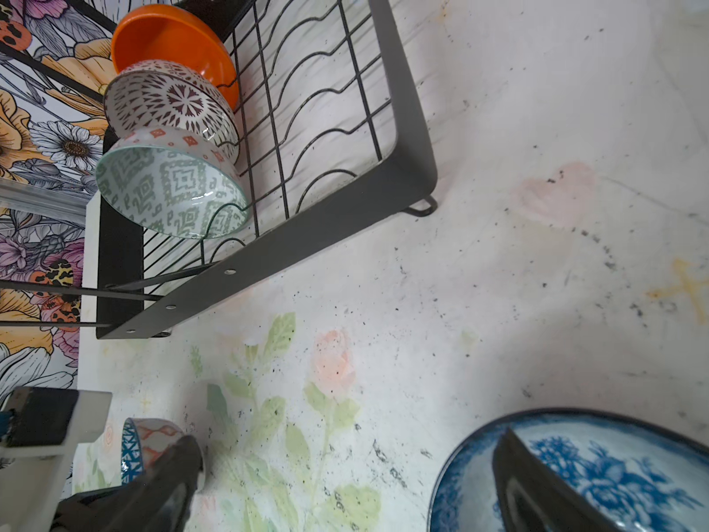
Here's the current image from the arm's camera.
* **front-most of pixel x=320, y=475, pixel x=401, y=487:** Pixel x=401, y=487.
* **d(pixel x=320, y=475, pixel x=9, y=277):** 77 cm.
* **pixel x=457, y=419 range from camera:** 17 cm.
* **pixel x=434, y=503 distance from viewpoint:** 12 cm.
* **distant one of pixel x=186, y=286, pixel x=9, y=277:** Pixel x=9, y=277.
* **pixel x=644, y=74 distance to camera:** 15 cm.
